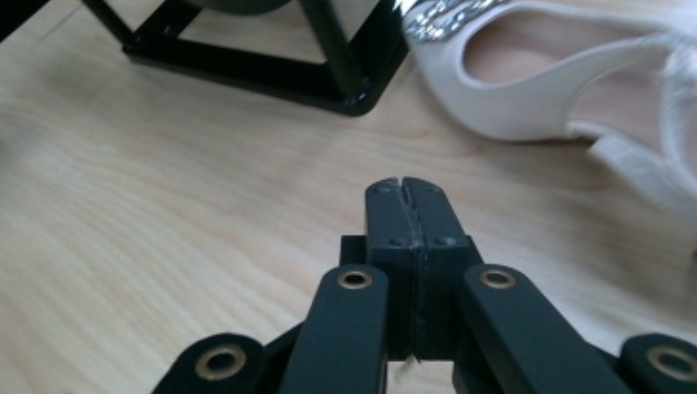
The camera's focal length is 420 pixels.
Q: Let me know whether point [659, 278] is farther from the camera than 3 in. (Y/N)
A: Y
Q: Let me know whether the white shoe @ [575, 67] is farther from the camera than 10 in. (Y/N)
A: N
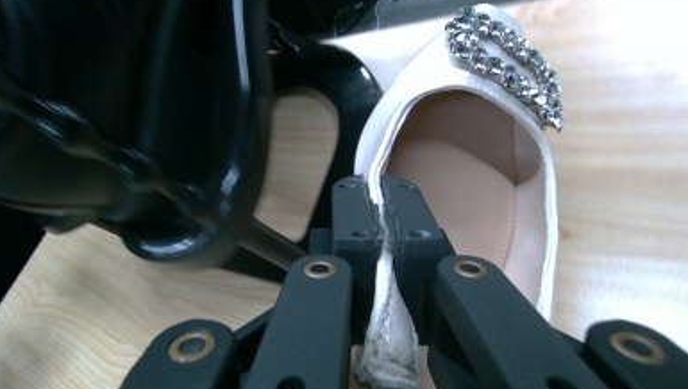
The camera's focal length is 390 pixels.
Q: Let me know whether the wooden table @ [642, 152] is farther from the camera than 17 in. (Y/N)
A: N
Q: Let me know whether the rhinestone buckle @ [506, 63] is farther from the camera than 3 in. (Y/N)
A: Y
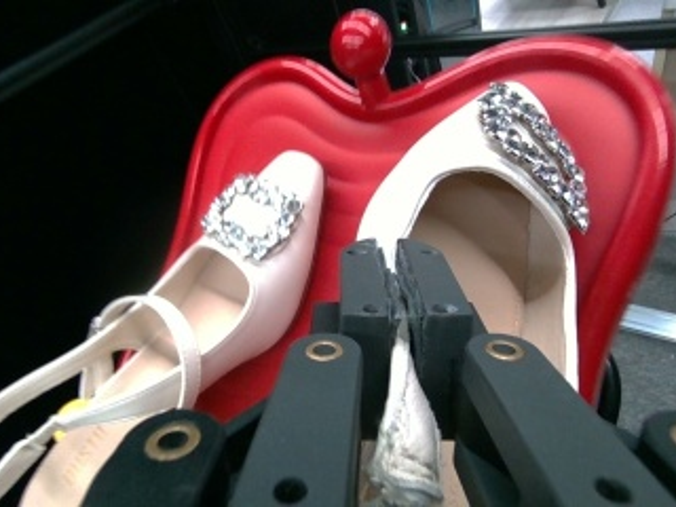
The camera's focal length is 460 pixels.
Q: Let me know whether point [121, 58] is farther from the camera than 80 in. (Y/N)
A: N
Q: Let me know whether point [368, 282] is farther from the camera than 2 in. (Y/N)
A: Y
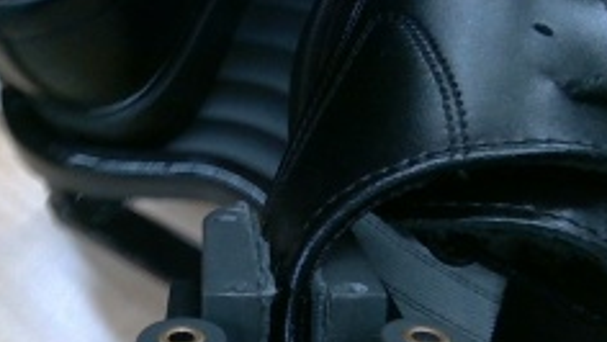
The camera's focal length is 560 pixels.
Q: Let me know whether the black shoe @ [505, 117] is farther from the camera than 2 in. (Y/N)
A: Y
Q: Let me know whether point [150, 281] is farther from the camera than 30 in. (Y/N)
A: N
